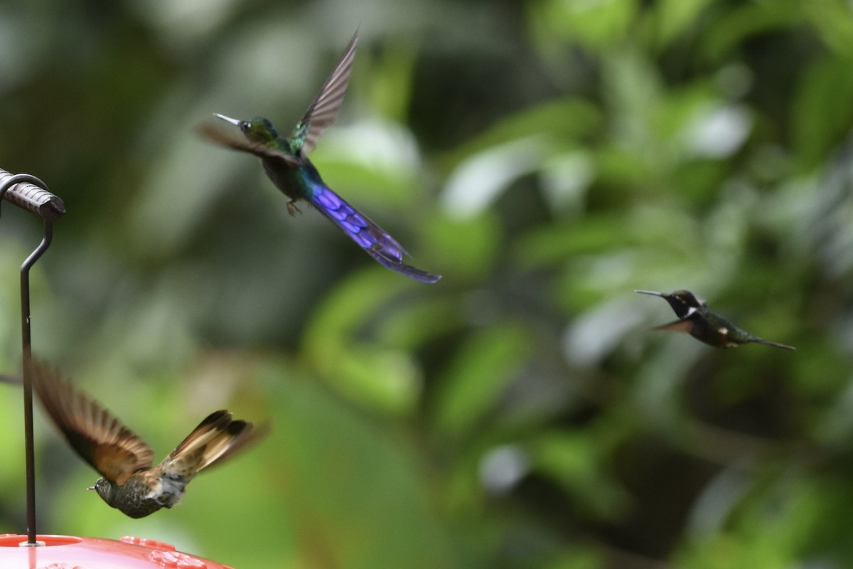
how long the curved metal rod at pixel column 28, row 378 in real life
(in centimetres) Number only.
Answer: 16.6
